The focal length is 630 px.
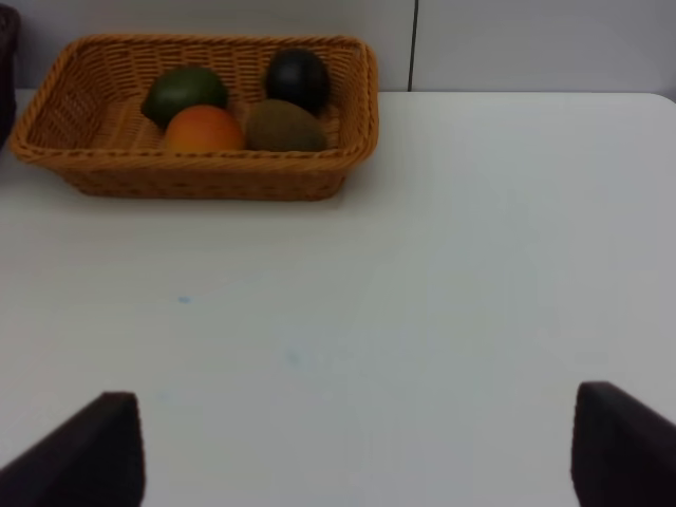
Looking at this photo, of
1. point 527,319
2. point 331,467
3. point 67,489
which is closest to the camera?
point 67,489

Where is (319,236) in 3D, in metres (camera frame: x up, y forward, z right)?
(0.016, 0.477, -0.012)

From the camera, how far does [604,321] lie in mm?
418

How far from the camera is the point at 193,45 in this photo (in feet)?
1.846

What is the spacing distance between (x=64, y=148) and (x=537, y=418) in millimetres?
403

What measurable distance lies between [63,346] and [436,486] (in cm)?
24.5

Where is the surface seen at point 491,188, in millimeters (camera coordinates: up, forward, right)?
(56, 512, 125)

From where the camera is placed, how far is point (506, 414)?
0.371 meters

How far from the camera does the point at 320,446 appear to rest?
0.358 meters

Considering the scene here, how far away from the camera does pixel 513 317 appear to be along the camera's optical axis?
0.420 m

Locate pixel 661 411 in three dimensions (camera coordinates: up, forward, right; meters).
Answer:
(-0.024, 0.102, 0.052)

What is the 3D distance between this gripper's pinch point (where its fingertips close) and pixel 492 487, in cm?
25.2

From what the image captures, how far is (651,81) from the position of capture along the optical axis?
0.601 meters

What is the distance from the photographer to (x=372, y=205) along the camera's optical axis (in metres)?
0.499

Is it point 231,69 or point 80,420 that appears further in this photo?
point 231,69

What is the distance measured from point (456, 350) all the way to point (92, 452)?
1.045 ft

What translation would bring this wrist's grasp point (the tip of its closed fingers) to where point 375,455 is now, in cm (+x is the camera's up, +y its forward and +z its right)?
(-7.9, 23.4, 1.7)

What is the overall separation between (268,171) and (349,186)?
0.290 feet

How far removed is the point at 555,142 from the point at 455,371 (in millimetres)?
262

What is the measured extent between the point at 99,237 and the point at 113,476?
39.5 centimetres

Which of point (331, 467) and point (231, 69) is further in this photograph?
point (231, 69)

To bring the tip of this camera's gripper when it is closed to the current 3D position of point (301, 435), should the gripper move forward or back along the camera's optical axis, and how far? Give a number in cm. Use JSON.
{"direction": "forward", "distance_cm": 24.3}

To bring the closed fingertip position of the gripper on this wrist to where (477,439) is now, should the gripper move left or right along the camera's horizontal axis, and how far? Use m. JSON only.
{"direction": "right", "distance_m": 0.075}

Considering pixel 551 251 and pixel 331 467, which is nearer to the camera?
pixel 331 467

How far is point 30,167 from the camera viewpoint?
1.768 feet

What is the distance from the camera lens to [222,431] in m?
0.366

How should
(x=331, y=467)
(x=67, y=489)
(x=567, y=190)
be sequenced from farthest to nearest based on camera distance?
(x=567, y=190) > (x=331, y=467) > (x=67, y=489)
